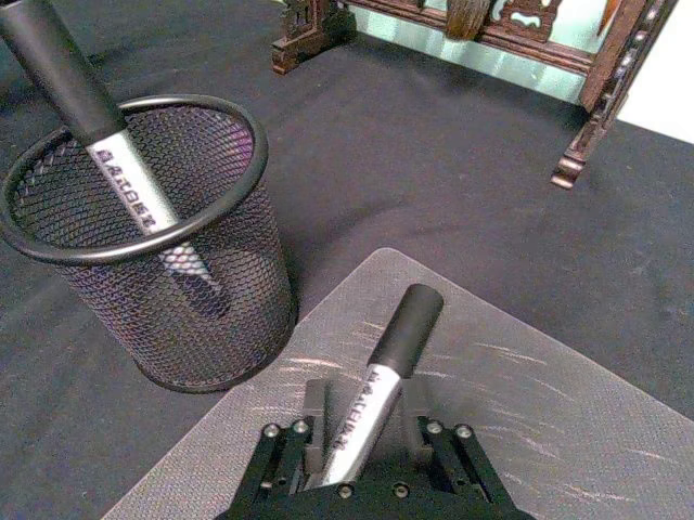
distance from camera to the silver barrel at (374, 379) (millimetres): 154
distance from camera to point (464, 306) (millimetres): 214
distance from camera to point (522, 15) (millimetres): 272
distance from camera to point (583, 99) (millimetres): 268
distance from camera to point (471, 268) (millimetres): 230
